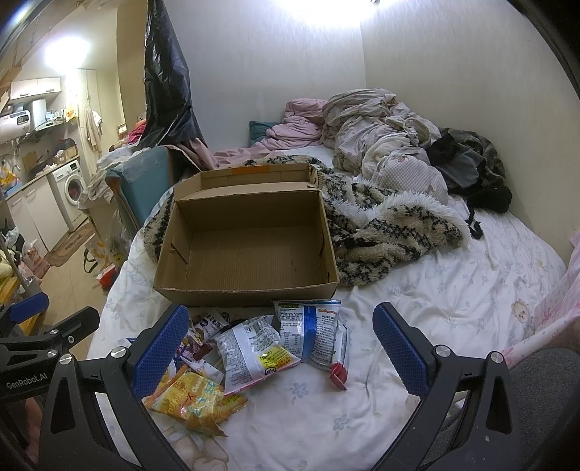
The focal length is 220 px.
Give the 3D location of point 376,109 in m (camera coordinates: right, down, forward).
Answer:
(0.536, -0.742, 1.022)

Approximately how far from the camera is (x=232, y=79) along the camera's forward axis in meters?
1.390

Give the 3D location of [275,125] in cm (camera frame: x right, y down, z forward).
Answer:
(-4.5, -90.3, 158.1)

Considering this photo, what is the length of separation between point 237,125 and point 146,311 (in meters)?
1.641

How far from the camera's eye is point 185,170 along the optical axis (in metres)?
1.161

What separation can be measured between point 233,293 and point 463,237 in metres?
0.524

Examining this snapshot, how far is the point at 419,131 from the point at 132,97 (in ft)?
6.586

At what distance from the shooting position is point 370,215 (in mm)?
427

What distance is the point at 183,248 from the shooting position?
42.5 centimetres

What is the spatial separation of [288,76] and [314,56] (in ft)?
0.973

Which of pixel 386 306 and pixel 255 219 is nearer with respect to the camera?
pixel 386 306

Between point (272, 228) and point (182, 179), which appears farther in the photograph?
point (182, 179)

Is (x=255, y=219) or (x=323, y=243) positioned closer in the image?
(x=323, y=243)

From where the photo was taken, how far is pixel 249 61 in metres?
1.318

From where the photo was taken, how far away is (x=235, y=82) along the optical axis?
1406 millimetres

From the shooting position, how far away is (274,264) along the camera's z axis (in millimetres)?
432

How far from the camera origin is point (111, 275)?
102.7cm
